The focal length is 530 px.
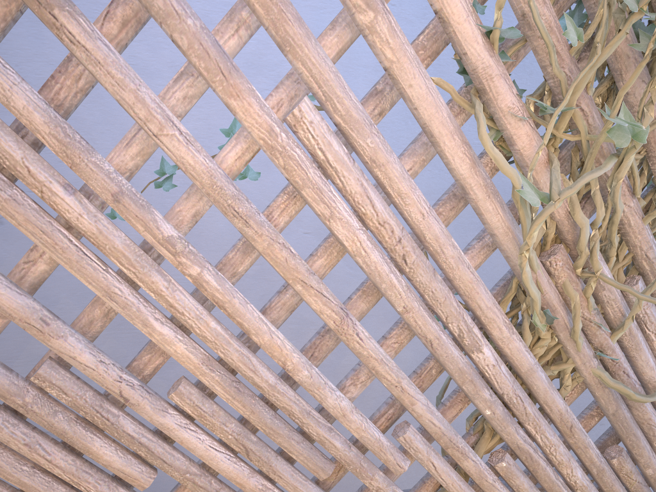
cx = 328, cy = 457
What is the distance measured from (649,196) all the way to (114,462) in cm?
83

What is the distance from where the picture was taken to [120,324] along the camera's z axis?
1.97 meters

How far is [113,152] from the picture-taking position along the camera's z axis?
569 mm

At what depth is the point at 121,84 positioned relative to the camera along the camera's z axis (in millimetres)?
497

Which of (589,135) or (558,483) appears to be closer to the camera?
(589,135)

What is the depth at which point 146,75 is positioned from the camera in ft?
5.52

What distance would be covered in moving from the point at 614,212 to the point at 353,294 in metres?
0.36

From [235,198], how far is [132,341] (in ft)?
5.20

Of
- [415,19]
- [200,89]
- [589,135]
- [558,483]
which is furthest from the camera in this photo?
[415,19]

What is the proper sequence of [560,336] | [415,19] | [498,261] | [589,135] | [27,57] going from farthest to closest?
[498,261], [415,19], [27,57], [560,336], [589,135]

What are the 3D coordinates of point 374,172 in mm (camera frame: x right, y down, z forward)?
(54, -329, 607)

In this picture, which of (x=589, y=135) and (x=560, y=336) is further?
(x=560, y=336)

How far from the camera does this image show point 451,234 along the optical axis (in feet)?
6.84

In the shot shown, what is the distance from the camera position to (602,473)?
92 centimetres

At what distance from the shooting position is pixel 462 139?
62 centimetres

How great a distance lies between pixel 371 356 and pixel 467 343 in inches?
5.7

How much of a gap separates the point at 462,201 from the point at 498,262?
1.62 metres

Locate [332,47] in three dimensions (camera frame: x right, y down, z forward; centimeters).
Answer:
(0, -46, 59)

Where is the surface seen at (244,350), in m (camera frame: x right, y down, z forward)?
(-0.10, -0.13, 0.64)

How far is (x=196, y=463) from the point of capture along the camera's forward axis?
0.70 metres

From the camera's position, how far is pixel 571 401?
2.99ft

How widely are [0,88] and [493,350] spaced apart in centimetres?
62

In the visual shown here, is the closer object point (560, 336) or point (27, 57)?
point (560, 336)
